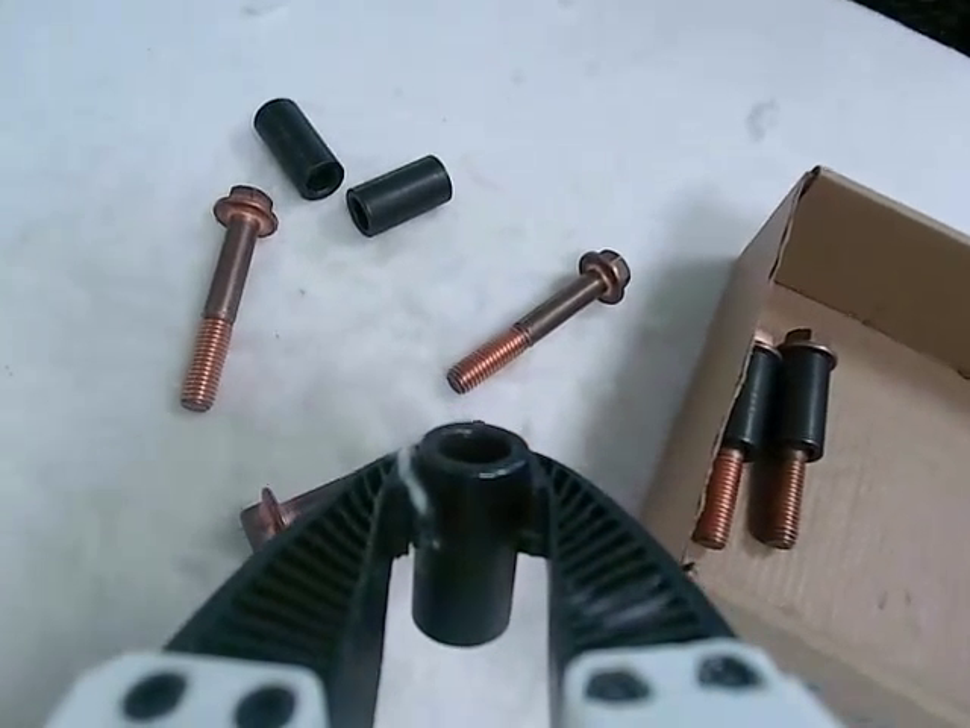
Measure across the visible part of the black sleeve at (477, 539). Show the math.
True size ~ 4.2 cm
Opposite edges: (465, 421), (489, 642)
Size in the image = sqrt((489 - 465)**2 + (642 - 421)**2) = 222 px
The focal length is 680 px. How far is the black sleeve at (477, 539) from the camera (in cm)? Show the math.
Distance from the camera = focal length * true size / size in the image = 680 * 4.2 / 222 = 12.9 cm
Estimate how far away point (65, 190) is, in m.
0.231
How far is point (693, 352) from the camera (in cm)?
24.9
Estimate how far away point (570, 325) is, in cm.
24.4
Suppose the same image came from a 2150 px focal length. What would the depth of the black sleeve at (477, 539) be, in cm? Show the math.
Distance from the camera = focal length * true size / size in the image = 2150 * 4.2 / 222 = 40.7 cm
